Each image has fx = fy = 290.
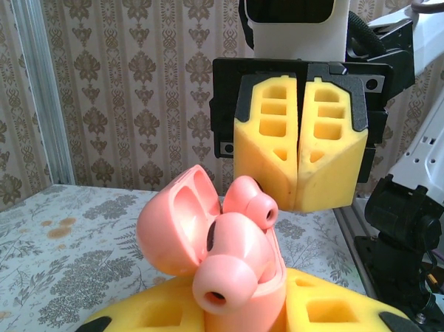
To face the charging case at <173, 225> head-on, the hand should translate 2 cm left and 4 cm up.
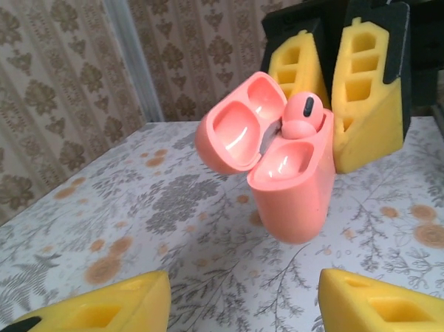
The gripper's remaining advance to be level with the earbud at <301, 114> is 4 cm.
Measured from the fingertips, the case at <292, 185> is 4 cm away.
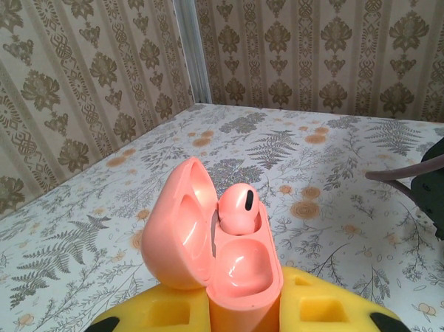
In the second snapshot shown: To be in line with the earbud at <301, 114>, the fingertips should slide 2 cm right.
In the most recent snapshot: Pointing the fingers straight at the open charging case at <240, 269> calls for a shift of 0 cm left and 1 cm up.
